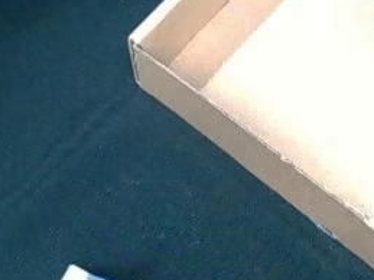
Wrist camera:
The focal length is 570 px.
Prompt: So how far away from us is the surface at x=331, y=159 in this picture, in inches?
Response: 10.9

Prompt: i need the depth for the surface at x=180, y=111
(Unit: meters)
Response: 0.281

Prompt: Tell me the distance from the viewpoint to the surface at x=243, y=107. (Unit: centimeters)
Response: 28.7

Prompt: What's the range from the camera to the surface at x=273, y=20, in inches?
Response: 12.1

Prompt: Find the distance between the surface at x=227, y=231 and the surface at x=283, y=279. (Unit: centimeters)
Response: 3.3

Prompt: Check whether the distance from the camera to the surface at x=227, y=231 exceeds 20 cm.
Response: yes

